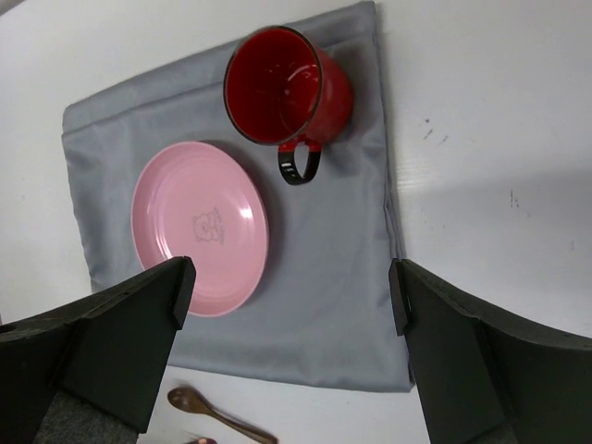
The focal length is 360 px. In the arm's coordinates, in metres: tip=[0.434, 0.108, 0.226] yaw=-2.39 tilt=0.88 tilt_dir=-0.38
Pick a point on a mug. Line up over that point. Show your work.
Mug: at (289, 96)
Spot straight below the gripper: (402, 220)
Error right in the picture: about -0.109 m
Error up in the picture: about 0.117 m
Picture right, in the arm's axes = (cos(yaw), sin(yaw)) = (cos(-2.39), sin(-2.39)) = (-0.731, -0.683)
Picture up, in the arm's axes = (-sin(yaw), cos(yaw)) = (0.683, -0.731)
Move = error right * picture right + error up * picture up = -0.109 * (-0.731, -0.683) + 0.117 * (0.683, -0.731) = (0.160, -0.011) m
New position = tip + move = (0.434, 0.108) + (0.160, -0.011) = (0.594, 0.097) m
Distance to move = sqrt(0.160^2 + (-0.011)^2) = 0.160 m
Lined up before moving (within 0.02 m)? 0.160 >= 0.02, so no
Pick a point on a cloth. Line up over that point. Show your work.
Cloth: at (315, 326)
Spot straight below the gripper: (402, 220)
Error right in the picture: about -0.087 m
Error up in the picture: about -0.117 m
Picture right, in the arm's axes = (cos(yaw), sin(yaw)) = (cos(-2.39), sin(-2.39)) = (-0.731, -0.683)
Picture up, in the arm's axes = (-sin(yaw), cos(yaw)) = (0.683, -0.731)
Move = error right * picture right + error up * picture up = -0.087 * (-0.731, -0.683) + (-0.117) * (0.683, -0.731) = (-0.016, 0.145) m
New position = tip + move = (0.434, 0.108) + (-0.016, 0.145) = (0.418, 0.253) m
Distance to move = sqrt((-0.016)^2 + 0.145^2) = 0.146 m
Lined up before moving (within 0.02 m)? 0.146 >= 0.02, so no
